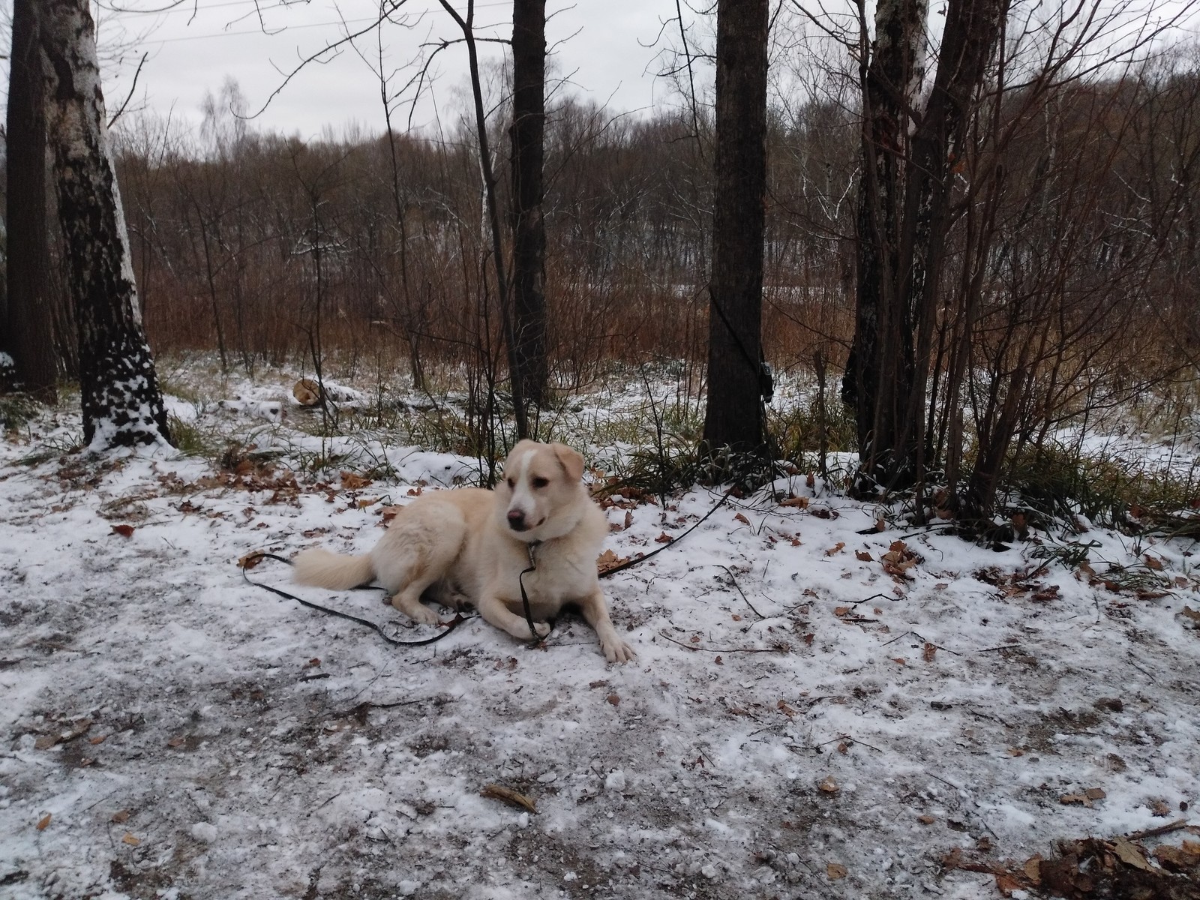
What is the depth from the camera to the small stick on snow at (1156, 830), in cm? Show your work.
Edge pixels: (1125, 839), (1187, 823)
Real span across the line of sight ≈ 19.5 cm
Span in pixels = √((1187 − 1125)² + (839 − 823)²) = 64 px
Focal length ≈ 710 px
Depth = focal length × real span ÷ span in pixels = 710 × 19.5 ÷ 64 = 216.3 cm
